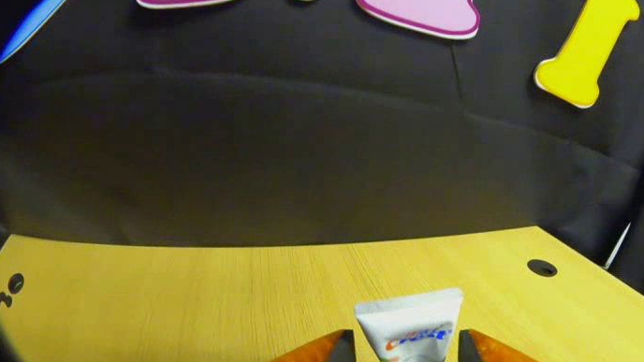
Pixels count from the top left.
dist the surface at x=234, y=294 to the surface at x=437, y=100:
0.344 m
d(the surface at x=488, y=316, the surface at x=263, y=183):
0.306 m
camera-nearest of the surface at x=561, y=86 and the surface at x=488, y=316:
the surface at x=488, y=316
distance between the surface at x=287, y=112 and the surface at x=561, y=86:
0.384 m
sensor-to-surface at x=437, y=100 distance:
0.311 m
closer: the surface at x=441, y=321 or the surface at x=287, y=112:
the surface at x=441, y=321
the surface at x=263, y=183 depth value:
0.344 m
lens-to-surface at x=234, y=294 distance:
0.320 m
